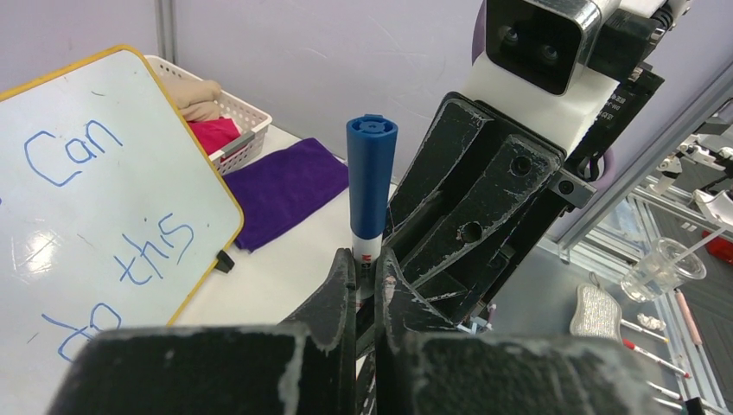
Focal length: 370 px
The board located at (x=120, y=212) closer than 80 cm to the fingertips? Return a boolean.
true
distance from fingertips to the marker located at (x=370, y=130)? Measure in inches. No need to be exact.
about 3 in
